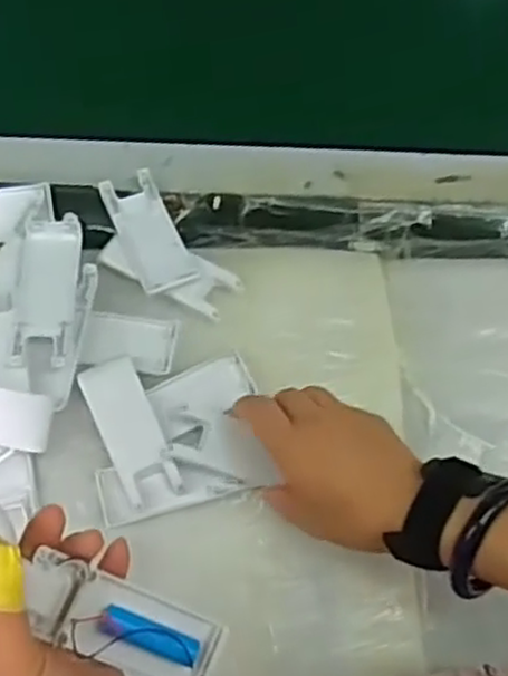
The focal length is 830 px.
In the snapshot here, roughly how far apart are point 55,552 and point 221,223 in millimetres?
303

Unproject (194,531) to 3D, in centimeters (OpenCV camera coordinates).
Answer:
(-4.0, 13.2, 56.5)

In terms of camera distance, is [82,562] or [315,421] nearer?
[82,562]

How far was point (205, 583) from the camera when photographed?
0.559 meters

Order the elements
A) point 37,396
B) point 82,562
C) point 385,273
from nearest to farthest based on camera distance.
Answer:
point 82,562, point 37,396, point 385,273

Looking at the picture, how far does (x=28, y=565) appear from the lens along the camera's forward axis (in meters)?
0.388

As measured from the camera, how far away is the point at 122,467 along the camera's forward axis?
0.550m

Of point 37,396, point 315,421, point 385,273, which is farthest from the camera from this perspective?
point 385,273

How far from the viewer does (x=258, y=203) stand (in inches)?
24.76

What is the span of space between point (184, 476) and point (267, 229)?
196 millimetres

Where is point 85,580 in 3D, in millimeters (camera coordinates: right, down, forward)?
(-82, 117, 400)

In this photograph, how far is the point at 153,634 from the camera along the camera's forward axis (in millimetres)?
399

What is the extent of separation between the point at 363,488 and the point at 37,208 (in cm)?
31.9

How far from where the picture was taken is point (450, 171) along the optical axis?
629 mm

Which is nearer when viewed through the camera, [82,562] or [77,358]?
[82,562]

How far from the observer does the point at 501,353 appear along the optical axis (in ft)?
1.956

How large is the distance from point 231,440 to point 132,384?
0.079 metres

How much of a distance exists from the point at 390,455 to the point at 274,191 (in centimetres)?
24.8

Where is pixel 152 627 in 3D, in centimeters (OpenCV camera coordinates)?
(-4.9, 14.0, 40.0)

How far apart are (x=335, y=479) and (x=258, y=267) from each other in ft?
0.661

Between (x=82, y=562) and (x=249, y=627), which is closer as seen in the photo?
(x=82, y=562)

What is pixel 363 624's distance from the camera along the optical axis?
1.790 feet

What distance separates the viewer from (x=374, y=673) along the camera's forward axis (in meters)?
0.539
